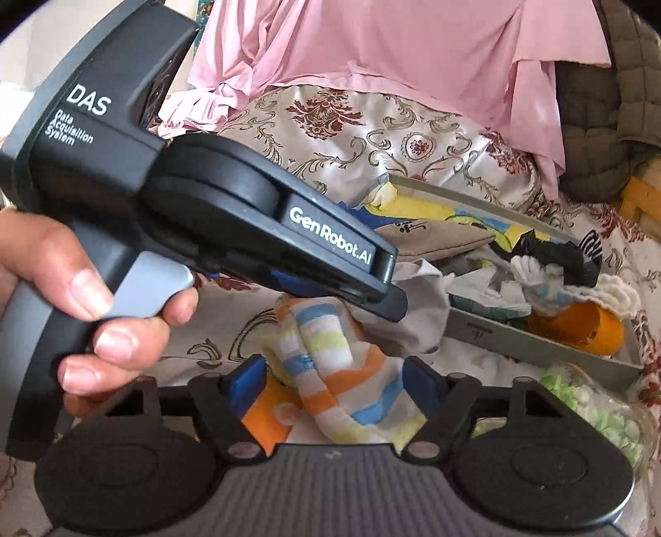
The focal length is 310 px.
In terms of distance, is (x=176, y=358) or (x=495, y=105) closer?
(x=176, y=358)

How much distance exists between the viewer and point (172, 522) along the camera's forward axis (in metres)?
0.033

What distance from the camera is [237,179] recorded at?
71 mm

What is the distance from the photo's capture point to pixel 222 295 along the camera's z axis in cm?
24.0

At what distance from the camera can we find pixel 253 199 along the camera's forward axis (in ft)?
0.244

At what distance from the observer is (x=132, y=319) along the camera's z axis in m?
0.091

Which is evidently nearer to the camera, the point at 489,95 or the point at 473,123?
the point at 473,123

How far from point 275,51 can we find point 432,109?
523mm

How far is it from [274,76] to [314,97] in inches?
12.72

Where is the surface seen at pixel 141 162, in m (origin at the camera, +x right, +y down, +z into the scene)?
(-0.051, -0.033, 0.064)

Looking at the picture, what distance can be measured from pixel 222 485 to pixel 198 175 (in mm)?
68

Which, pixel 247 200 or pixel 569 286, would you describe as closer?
pixel 247 200

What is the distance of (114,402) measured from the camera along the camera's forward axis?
2.58 inches

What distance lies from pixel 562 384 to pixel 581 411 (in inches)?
0.89

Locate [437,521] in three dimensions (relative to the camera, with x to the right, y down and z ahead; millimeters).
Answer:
(17, 38, 36)

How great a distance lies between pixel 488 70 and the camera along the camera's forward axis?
25.30 inches

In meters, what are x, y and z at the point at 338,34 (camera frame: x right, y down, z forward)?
(0.013, -0.743, 0.673)

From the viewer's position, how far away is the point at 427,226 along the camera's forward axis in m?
0.265

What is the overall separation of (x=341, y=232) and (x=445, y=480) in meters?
0.073

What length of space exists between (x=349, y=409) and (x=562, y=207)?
60.5 cm

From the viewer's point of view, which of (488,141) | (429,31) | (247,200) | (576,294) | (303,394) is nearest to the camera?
(247,200)

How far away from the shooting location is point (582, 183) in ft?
1.538

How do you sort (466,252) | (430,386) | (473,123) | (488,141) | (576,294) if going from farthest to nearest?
1. (473,123)
2. (488,141)
3. (466,252)
4. (576,294)
5. (430,386)
